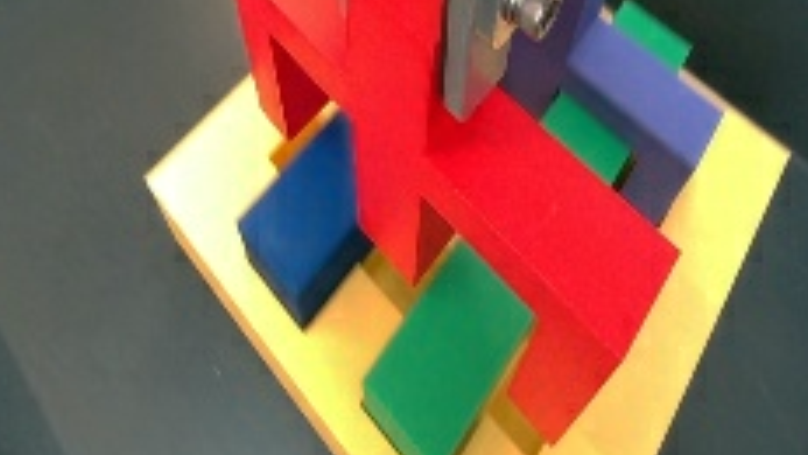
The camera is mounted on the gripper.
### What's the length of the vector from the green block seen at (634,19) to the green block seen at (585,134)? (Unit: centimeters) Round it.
7

